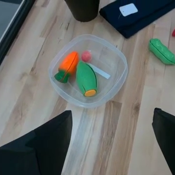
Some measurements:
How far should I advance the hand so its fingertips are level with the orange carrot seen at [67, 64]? Approx. 0.290 m.
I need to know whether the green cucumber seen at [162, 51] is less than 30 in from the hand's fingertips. Yes.
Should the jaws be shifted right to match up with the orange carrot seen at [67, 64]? No.
